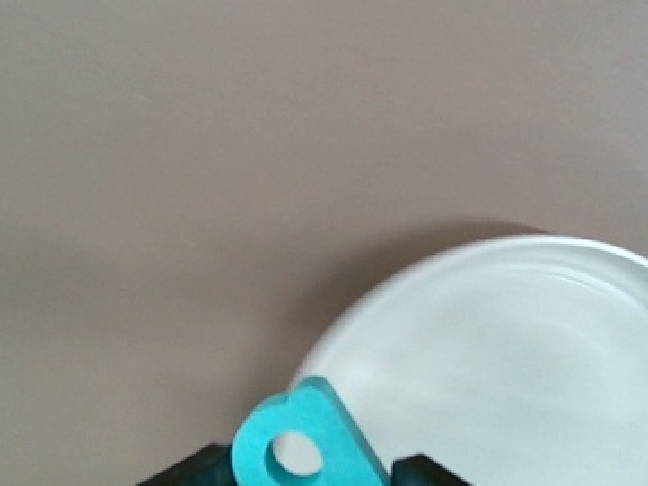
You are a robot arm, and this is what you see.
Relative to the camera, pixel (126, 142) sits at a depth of 25.8 centimeters.
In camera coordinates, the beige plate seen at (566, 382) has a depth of 28.8 centimeters.
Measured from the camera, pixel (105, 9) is 24.6 centimeters away.
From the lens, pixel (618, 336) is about 28.2 centimeters away.
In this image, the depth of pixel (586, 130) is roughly 26.7 centimeters.
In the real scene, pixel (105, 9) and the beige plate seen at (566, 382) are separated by 23.2 centimeters, point to point.
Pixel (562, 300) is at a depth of 27.6 centimeters.
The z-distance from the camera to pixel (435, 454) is 29.3 centimeters.
